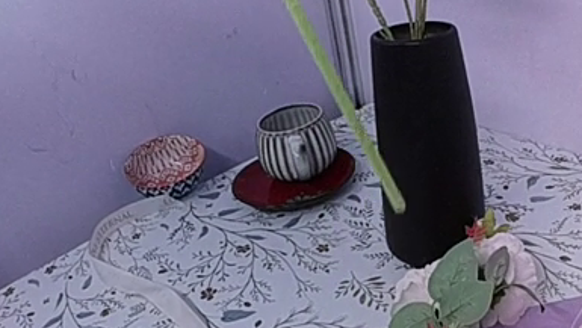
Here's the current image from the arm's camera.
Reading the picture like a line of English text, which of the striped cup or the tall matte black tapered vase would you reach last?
the tall matte black tapered vase
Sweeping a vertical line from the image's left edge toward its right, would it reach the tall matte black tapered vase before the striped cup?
no
